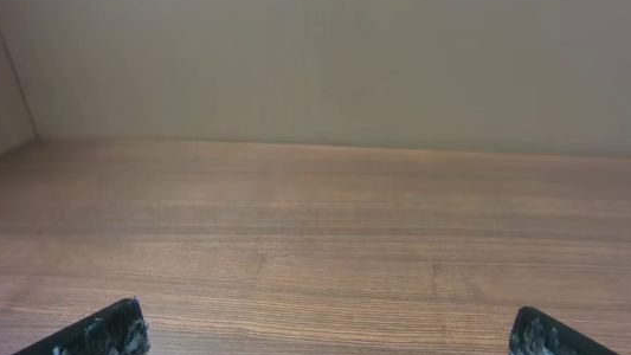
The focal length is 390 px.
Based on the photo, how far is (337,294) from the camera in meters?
0.338

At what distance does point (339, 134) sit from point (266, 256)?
30.5 centimetres

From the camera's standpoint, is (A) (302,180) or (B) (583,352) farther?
(A) (302,180)

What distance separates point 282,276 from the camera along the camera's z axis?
1.182 ft

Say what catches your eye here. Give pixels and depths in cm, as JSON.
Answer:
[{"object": "plain wall", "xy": [345, 44], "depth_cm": 57.2}]

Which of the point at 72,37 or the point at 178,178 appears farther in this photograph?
the point at 72,37

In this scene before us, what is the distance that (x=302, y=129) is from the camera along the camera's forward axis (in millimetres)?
642

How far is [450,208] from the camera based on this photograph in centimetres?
45.9

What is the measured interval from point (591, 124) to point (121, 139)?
771 millimetres

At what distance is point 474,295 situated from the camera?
333 mm

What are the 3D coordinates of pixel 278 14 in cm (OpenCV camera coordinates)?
(-5.3, -23.6, 56.4)

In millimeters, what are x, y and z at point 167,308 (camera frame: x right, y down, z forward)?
(-125, 111, 327)

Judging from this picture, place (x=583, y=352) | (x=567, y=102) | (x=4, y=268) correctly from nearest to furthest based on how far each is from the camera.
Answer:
(x=583, y=352), (x=4, y=268), (x=567, y=102)

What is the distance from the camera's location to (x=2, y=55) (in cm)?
62.1

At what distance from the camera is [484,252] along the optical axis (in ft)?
1.262

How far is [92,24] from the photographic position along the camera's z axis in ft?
1.968

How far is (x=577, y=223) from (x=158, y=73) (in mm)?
628

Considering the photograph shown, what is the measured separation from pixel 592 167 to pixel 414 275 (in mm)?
394
